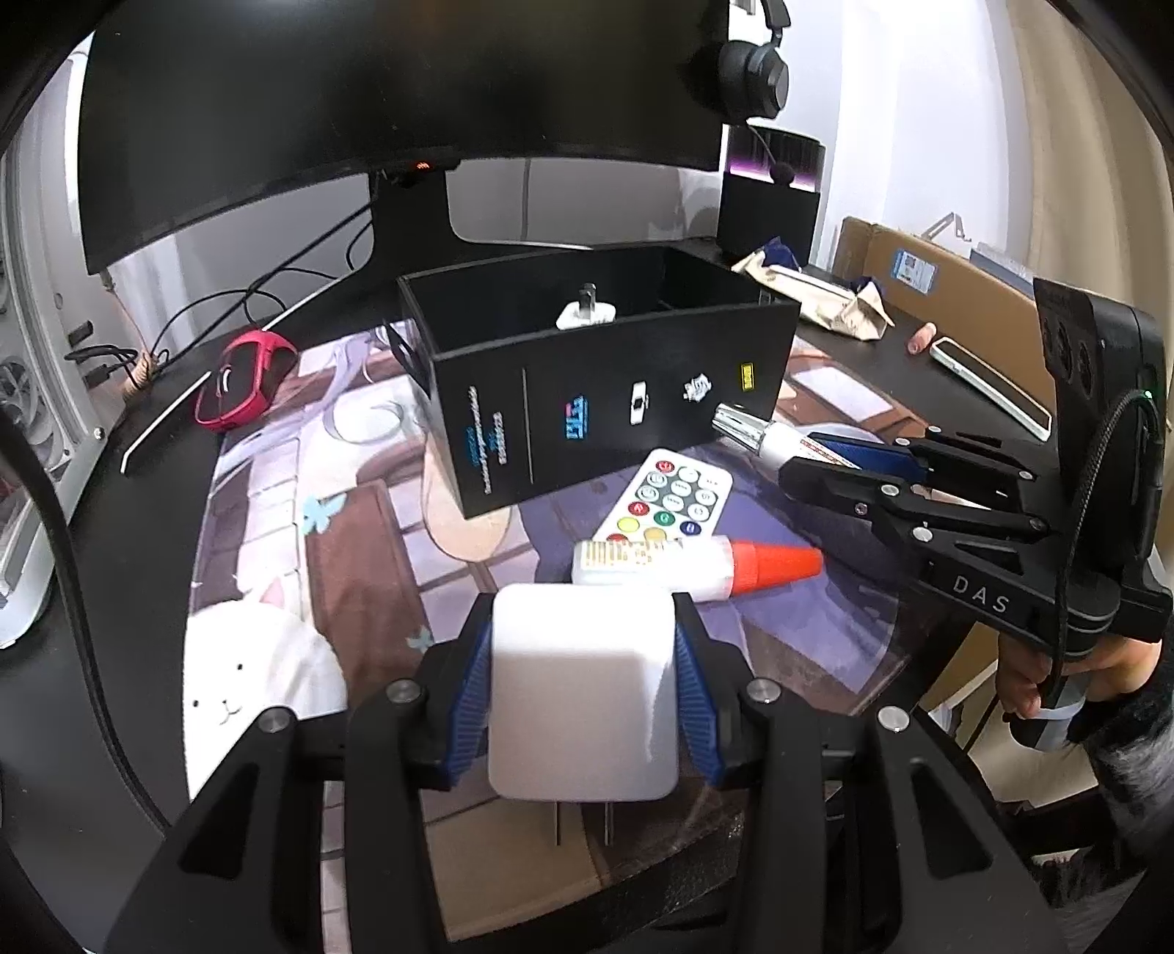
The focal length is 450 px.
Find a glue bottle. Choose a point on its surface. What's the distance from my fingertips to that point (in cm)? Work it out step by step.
Where the fingertips would meet: pixel (584, 605), depth ≈ 13.1 cm
Glue bottle: pixel (697, 566), depth ≈ 13.1 cm
Forward = object depth − fingertip depth = 13.1 − 13.1 = 0.0 cm
Right of the fingertips ≈ 3.4 cm
Down from the fingertips ≈ -1.1 cm
Total distance = √(forward² + right² + down²) = √(0.0² + 3.4² + (-1.1)²) = 3.6 cm
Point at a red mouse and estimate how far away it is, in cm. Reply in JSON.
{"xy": [247, 376], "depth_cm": 22.5}
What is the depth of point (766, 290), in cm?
20.4
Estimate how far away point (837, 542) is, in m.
0.172
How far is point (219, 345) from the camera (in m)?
0.351
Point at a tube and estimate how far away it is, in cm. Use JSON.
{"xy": [778, 441], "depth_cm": 17.5}
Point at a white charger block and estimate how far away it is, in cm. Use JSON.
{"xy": [584, 696], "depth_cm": 9.3}
